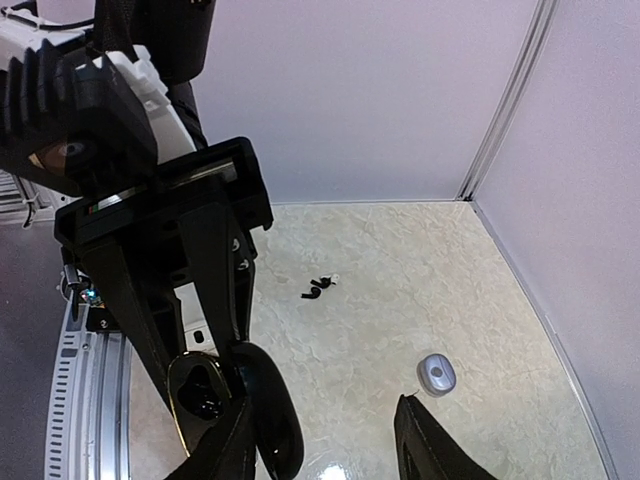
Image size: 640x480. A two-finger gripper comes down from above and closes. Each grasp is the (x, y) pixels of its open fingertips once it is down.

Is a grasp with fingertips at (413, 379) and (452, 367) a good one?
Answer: Yes

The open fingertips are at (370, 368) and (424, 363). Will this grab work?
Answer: No

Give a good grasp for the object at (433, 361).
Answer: [[405, 370], [454, 362]]

